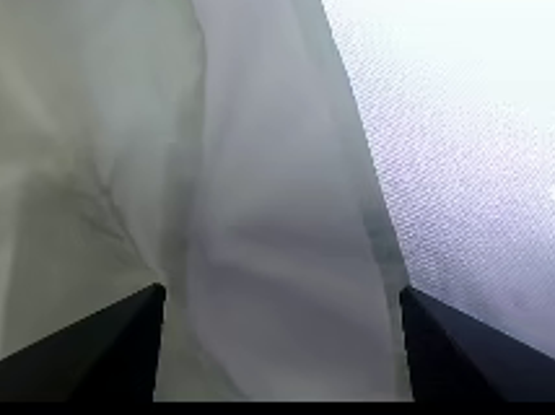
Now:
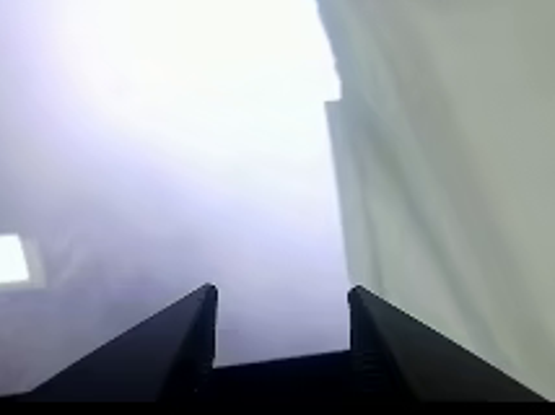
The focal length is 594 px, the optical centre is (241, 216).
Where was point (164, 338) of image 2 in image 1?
on the gripper
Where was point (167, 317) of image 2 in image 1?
on the gripper
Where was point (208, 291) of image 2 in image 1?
on the gripper
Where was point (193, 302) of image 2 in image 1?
on the gripper
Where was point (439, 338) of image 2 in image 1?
on the gripper
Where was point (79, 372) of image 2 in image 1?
on the gripper
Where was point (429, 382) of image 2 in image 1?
on the gripper
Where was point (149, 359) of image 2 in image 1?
on the gripper
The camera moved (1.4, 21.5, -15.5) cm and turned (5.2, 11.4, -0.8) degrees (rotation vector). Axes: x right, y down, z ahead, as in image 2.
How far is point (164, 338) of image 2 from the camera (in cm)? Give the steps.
In image 1: it moves with the camera, so can't triangulate
Depth by eye ≈ 12.5 cm
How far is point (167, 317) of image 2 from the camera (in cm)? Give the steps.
In image 1: it moves with the camera, so can't triangulate
Depth by eye ≈ 13.7 cm
